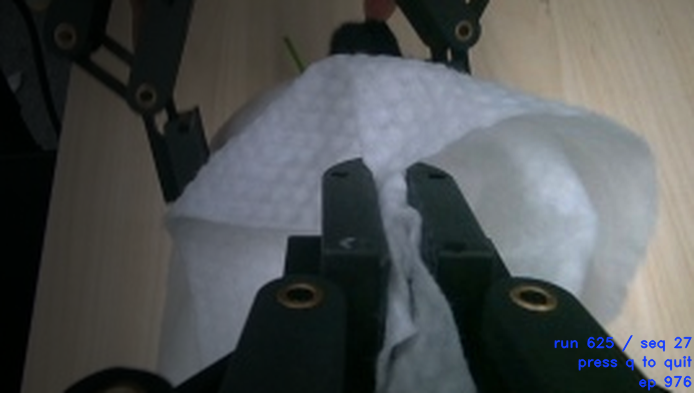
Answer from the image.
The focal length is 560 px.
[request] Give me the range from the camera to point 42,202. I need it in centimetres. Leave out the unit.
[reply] 41.9
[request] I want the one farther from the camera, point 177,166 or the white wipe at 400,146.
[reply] point 177,166
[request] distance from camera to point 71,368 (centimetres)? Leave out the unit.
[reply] 23.6
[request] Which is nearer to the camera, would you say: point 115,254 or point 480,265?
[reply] point 480,265
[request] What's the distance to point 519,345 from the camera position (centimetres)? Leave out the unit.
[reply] 6.3
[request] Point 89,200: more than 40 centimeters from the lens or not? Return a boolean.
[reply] False
